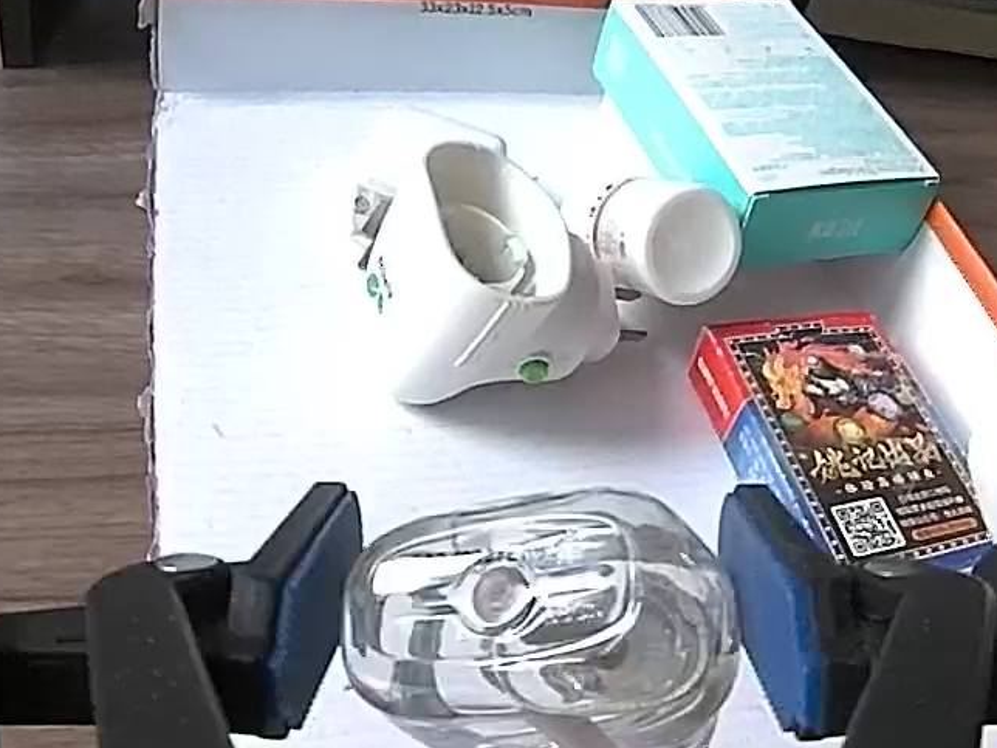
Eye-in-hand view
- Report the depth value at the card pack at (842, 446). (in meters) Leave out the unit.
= 0.292
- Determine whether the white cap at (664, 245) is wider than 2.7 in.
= No
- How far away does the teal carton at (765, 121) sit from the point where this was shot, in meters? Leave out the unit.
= 0.333
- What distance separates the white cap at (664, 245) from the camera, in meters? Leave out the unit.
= 0.304
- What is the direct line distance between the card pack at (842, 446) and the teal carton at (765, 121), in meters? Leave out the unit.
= 0.099
